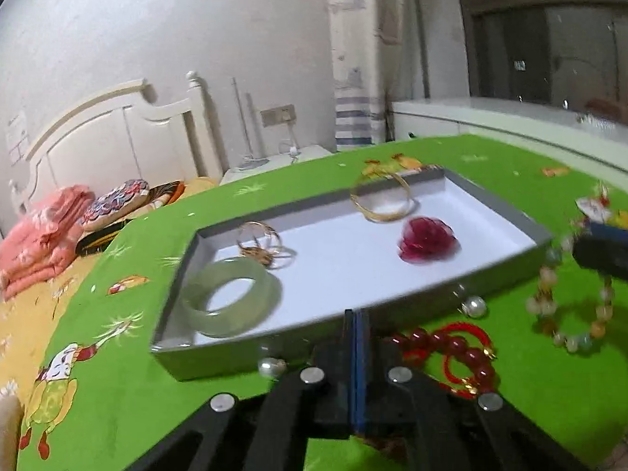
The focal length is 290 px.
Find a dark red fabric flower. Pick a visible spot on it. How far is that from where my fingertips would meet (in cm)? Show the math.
Where the fingertips would meet: at (355, 322), depth: about 13.1 cm
Dark red fabric flower: at (426, 238), depth: about 22.1 cm
Ahead = object depth - fingertip depth = 22.1 - 13.1 = 9.0 cm
Right of the fingertips: about 5.5 cm
Down from the fingertips: about -4.2 cm
Total distance = sqrt(ahead^2 + right^2 + down^2) = sqrt(9.0^2 + 5.5^2 + (-4.2)^2) = 11.4 cm
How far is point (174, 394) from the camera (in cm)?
14.4
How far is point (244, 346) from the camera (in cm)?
15.0
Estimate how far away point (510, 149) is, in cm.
48.4
